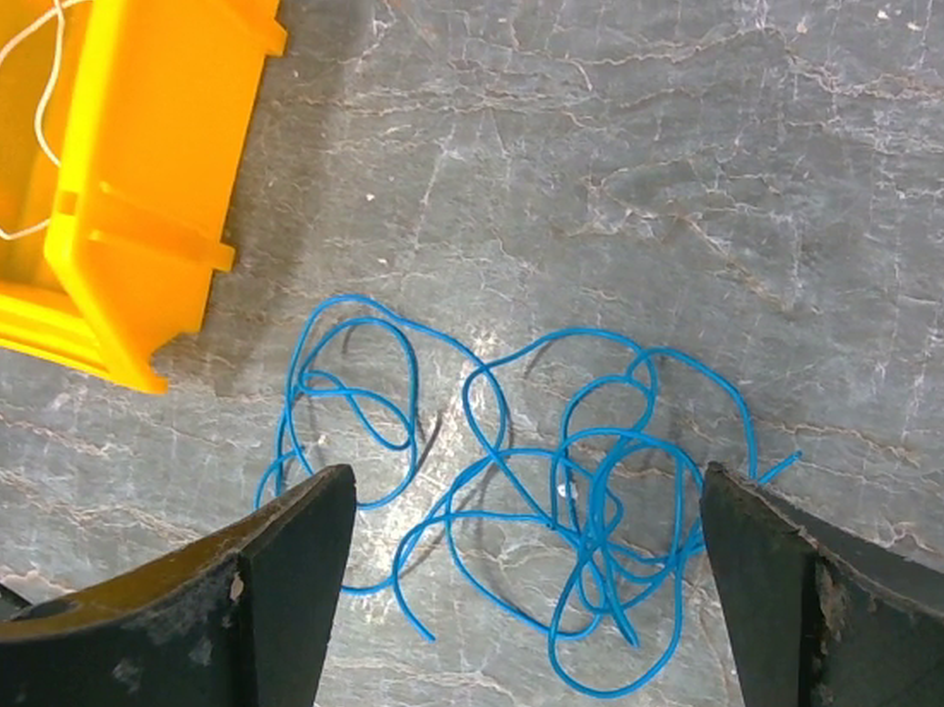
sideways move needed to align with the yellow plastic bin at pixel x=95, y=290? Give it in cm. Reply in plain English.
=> The TCP must translate sideways to align with the yellow plastic bin at pixel x=95, y=290, by 13.7 centimetres to the left.
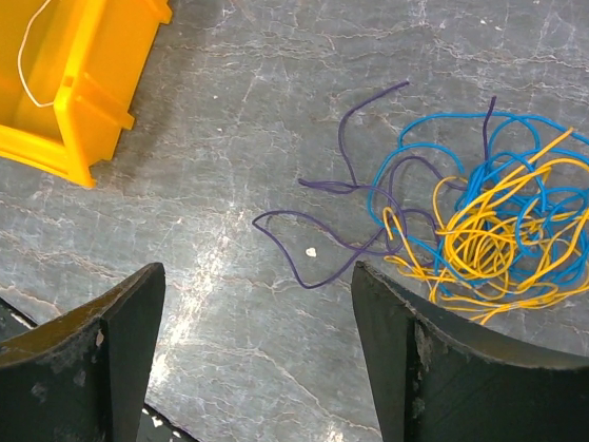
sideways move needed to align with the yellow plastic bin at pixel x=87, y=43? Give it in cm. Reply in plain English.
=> The TCP must translate sideways to align with the yellow plastic bin at pixel x=87, y=43, by 10.1 centimetres to the left.
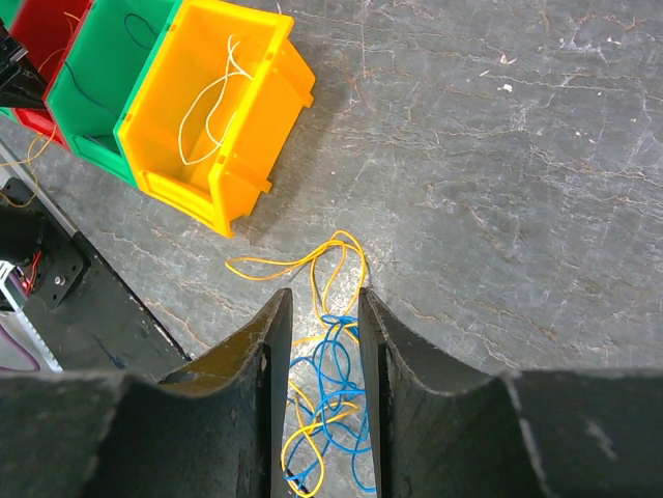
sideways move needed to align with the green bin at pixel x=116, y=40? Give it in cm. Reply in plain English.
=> The TCP must translate sideways to align with the green bin at pixel x=116, y=40, by 22.1 centimetres to the left.
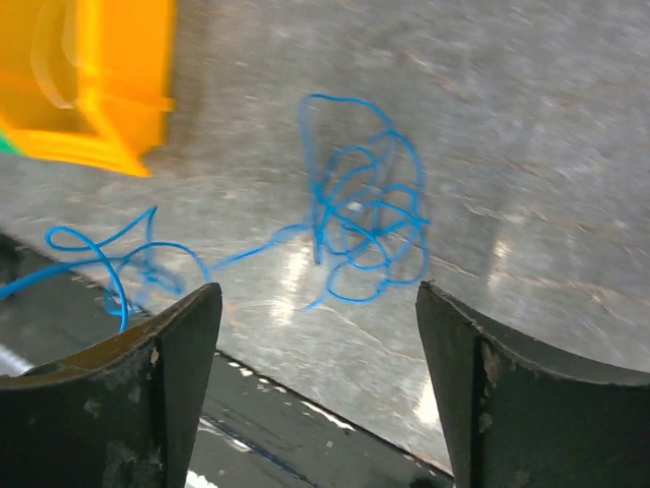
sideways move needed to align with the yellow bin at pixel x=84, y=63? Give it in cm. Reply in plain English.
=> The TCP must translate sideways to align with the yellow bin at pixel x=84, y=63, by 14.0 centimetres to the left.
